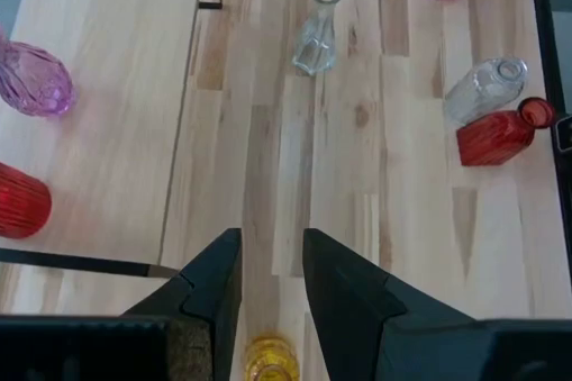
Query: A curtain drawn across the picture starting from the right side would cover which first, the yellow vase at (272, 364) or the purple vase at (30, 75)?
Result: the yellow vase
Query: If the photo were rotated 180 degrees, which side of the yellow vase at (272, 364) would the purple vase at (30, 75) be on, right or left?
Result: right
